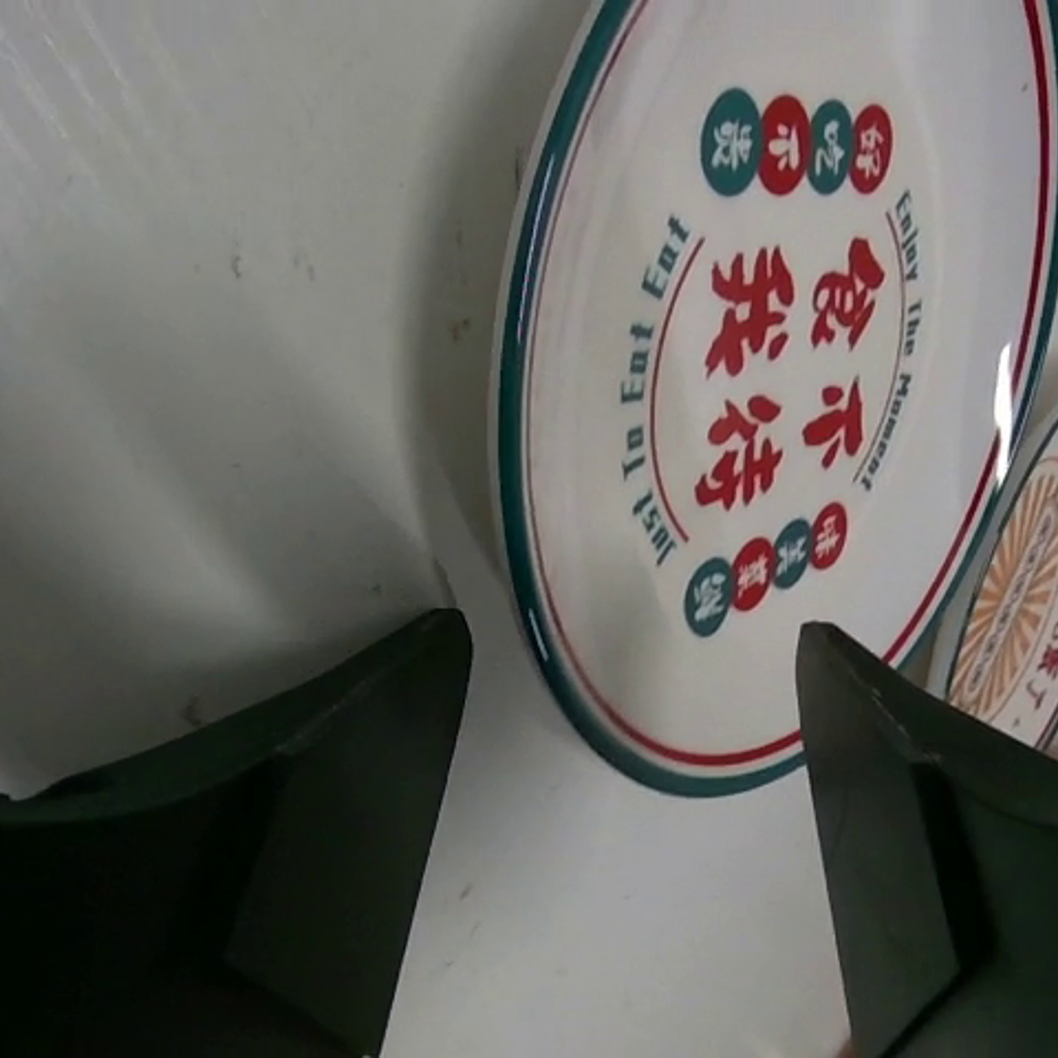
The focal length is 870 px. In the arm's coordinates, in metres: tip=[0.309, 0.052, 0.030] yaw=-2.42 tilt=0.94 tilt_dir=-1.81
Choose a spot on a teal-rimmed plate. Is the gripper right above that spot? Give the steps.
Teal-rimmed plate: pixel (792, 375)
Where the gripper would land: (562, 605)
Error right in the image ≈ 0.071 m
Error up in the image ≈ 0.031 m
Image right, in the arm's axes = (cos(yaw), sin(yaw)) = (cos(-2.42), sin(-2.42)) = (-0.751, -0.661)
Image up, in the arm's axes = (-sin(yaw), cos(yaw)) = (0.661, -0.751)
Move = error right × image right + error up × image up = 0.071 × (-0.751, -0.661) + 0.031 × (0.661, -0.751) = (-0.033, -0.070) m
New position = tip + move = (0.309, 0.052) + (-0.033, -0.070) = (0.276, -0.018) m
Length of the move = √((-0.033)² + (-0.070)²) = 0.077 m
Lined up (within 0.02 m)? 0.077 ≥ 0.02, so no
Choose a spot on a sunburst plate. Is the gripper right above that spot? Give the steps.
Sunburst plate: pixel (1045, 574)
Where the gripper would land: (562, 605)
Error right in the image ≈ 0.287 m
Error up in the image ≈ -0.094 m, ignoring height (the point only appears above the landing spot because of the viewpoint)
Image right, in the arm's axes = (cos(yaw), sin(yaw)) = (cos(-2.42), sin(-2.42)) = (-0.751, -0.661)
Image up, in the arm's axes = (-sin(yaw), cos(yaw)) = (0.661, -0.751)
Move = error right × image right + error up × image up = 0.287 × (-0.751, -0.661) + (-0.094) × (0.661, -0.751) = (-0.278, -0.119) m
New position = tip + move = (0.309, 0.052) + (-0.278, -0.119) = (0.031, -0.067) m
Length of the move = √((-0.278)² + (-0.119)²) = 0.302 m
Lined up (within 0.02 m)? 0.302 ≥ 0.02, so no
